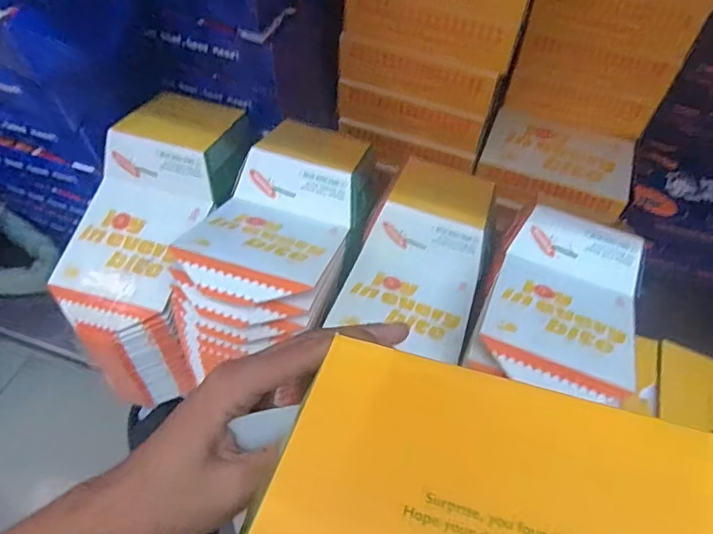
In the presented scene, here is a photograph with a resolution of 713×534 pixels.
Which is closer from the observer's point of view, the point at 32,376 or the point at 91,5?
the point at 91,5

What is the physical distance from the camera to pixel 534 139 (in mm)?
606

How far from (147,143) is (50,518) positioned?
0.326m

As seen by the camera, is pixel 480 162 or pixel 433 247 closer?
pixel 433 247

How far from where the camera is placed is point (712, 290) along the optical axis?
1.972 ft

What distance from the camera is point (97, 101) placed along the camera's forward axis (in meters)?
0.488

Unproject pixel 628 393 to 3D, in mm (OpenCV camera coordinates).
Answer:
(174, 81, 315)

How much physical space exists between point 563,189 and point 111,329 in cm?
49.1

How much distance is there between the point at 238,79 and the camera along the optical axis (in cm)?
49.7

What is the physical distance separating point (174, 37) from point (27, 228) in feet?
1.013

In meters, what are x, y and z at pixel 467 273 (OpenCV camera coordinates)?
(0.098, 0.006, 0.444)

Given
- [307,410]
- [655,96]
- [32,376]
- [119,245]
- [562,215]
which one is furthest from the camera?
[32,376]

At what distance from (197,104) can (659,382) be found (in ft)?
1.799

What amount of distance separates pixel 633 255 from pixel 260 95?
1.200ft

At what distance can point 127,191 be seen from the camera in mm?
478

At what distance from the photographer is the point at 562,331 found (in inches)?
14.03

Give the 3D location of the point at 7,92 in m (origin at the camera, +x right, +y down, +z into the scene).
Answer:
(-0.285, -0.143, 0.440)

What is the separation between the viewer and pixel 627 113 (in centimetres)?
57.9

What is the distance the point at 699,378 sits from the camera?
502mm

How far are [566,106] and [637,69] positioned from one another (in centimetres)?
8.3

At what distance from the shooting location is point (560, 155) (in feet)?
1.964

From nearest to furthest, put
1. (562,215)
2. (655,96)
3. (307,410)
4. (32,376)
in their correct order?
(307,410)
(562,215)
(655,96)
(32,376)
